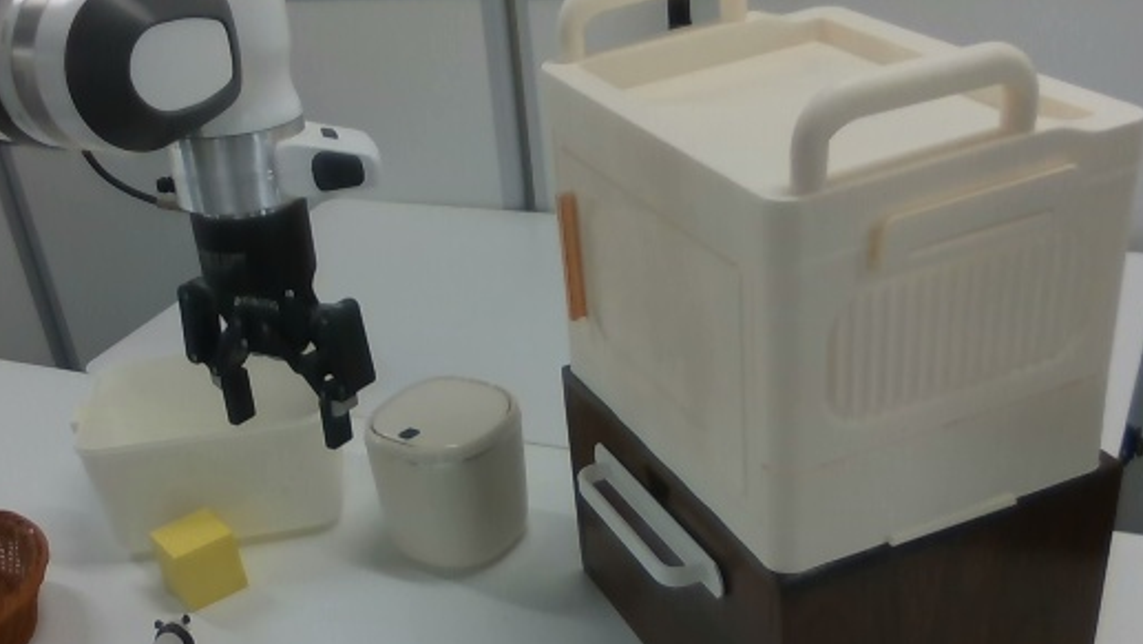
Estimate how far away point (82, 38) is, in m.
0.69
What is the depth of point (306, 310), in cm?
86.8
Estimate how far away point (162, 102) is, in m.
0.72
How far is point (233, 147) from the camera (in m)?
0.80
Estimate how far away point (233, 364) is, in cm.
94.3
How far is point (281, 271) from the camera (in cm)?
84.9
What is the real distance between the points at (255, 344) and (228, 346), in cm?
2.1
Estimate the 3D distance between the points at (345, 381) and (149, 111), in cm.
21.7
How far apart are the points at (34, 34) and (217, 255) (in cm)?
17.8
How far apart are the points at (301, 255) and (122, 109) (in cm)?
17.1
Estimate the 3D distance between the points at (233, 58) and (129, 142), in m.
0.08
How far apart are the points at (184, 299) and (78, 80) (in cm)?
23.5
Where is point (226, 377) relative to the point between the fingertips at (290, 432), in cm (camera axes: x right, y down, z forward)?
-4.5, -3.9, 0.2
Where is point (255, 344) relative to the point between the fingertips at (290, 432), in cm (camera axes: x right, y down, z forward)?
-1.8, -5.7, -3.9
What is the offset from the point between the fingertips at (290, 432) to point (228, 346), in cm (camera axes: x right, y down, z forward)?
-3.8, -5.7, -3.1
